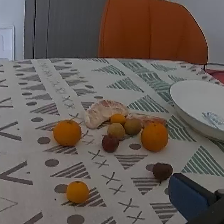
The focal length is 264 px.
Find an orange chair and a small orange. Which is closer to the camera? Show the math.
Orange chair: pixel (151, 30), depth ≈ 97.5 cm
Small orange: pixel (78, 192), depth ≈ 27.4 cm
Depths: 27.4 < 97.5
Answer: small orange
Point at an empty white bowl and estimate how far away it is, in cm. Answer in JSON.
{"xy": [218, 110], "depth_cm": 49.1}
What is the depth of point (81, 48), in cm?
190.9
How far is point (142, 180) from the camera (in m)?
0.32
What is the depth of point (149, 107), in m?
0.48
